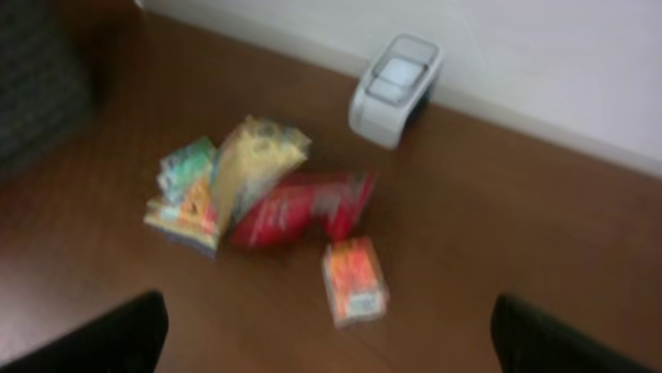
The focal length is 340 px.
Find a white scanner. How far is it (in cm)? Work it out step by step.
Position in the image: (398, 79)
Edge pixels: (369, 139), (420, 38)
Span in pixels = sqrt((420 - 369)**2 + (139 - 38)**2) = 113 px
Real span ~ 17.9 cm
Distance from the camera = focal length * real span / span in pixels = 340 * 17.9 / 113 = 53.9 cm
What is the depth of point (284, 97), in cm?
61.4
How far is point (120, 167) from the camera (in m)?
0.529
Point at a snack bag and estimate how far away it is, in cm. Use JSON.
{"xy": [357, 291], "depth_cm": 34.7}
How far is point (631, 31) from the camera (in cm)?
36.9
